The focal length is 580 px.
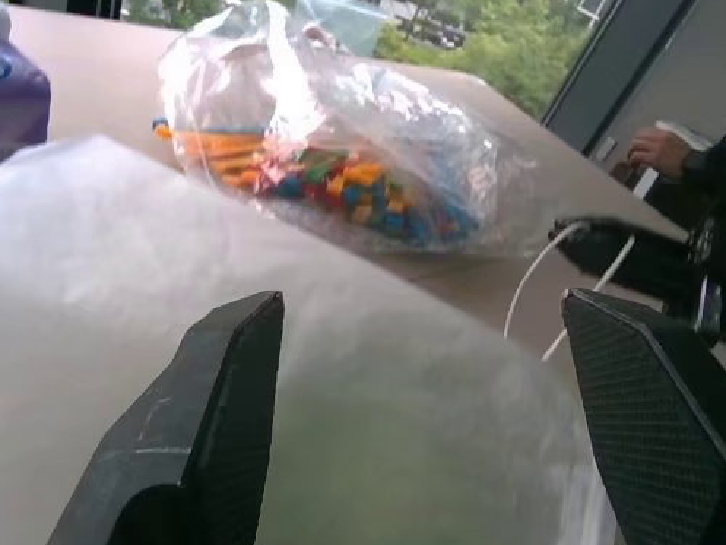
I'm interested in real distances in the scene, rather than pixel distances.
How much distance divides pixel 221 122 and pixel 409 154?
0.478 ft

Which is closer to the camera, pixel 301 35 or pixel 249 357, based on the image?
pixel 249 357

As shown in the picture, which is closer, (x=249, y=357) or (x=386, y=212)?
(x=249, y=357)

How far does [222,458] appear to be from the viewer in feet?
0.210

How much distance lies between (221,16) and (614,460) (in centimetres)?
47.0

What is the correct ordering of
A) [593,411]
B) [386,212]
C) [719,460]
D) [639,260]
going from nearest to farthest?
[719,460]
[593,411]
[639,260]
[386,212]

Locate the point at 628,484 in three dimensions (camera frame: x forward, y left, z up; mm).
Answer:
(76, -36, -28)

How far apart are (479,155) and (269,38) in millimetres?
205

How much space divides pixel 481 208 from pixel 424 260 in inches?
3.48

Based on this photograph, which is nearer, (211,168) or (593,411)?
(593,411)

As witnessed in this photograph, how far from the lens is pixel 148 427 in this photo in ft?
0.207

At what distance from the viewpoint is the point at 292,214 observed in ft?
1.177

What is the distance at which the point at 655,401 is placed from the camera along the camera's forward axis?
0.070m

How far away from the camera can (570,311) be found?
0.102m

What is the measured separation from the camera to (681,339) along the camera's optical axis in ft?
0.240

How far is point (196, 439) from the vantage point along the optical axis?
0.199 feet

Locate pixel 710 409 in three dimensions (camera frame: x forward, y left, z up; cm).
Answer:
(6.2, -3.8, -1.5)

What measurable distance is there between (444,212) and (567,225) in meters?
0.118

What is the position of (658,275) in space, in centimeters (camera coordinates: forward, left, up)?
(27.6, -14.2, -0.1)

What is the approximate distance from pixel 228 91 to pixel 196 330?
0.351 metres

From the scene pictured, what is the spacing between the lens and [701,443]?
0.199 ft

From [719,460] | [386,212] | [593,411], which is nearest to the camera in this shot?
[719,460]

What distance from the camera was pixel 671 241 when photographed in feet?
0.916
